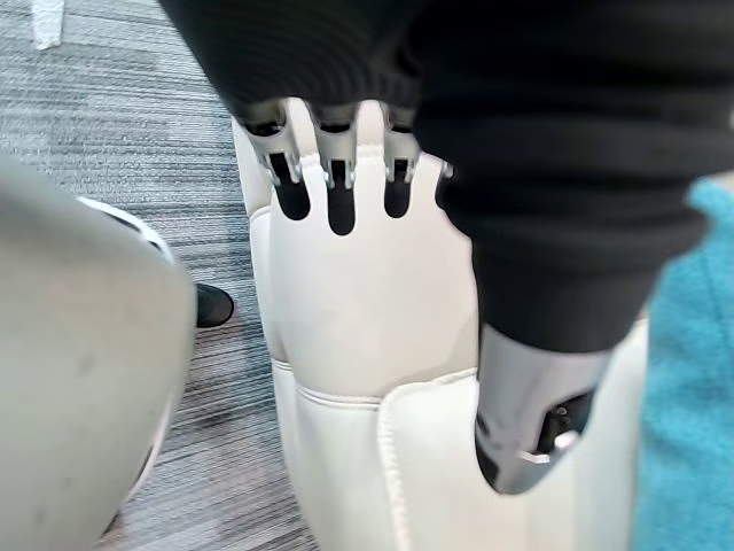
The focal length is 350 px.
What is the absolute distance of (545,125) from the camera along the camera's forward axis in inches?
1.82

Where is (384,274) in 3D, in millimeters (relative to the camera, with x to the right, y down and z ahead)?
(5, -8, 262)

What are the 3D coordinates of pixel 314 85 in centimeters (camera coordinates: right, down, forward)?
(-1.2, -3.9, 6.8)

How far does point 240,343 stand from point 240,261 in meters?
0.14

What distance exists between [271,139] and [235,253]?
1.730 ft

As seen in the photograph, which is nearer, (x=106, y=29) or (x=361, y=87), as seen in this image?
(x=361, y=87)

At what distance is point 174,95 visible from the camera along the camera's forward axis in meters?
0.58

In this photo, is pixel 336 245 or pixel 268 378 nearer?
pixel 336 245

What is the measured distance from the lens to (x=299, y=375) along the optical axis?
1.055ft

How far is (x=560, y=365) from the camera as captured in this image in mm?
64

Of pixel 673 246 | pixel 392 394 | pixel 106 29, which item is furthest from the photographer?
pixel 106 29

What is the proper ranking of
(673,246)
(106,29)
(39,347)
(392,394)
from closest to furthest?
(673,246) → (39,347) → (392,394) → (106,29)

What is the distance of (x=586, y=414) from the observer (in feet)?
0.23

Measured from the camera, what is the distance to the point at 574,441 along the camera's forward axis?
0.248 feet

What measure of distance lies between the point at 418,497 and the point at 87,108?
69.5 cm

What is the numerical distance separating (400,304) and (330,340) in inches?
2.66

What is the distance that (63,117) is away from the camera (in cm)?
51.9

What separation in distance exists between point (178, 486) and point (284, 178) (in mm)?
593

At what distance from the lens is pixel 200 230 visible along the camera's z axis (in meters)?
0.58

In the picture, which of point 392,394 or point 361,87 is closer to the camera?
point 361,87

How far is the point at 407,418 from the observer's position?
25.9 cm

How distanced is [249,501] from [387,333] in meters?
0.51

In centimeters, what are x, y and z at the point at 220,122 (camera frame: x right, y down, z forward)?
(-27.5, -28.4, 60.9)
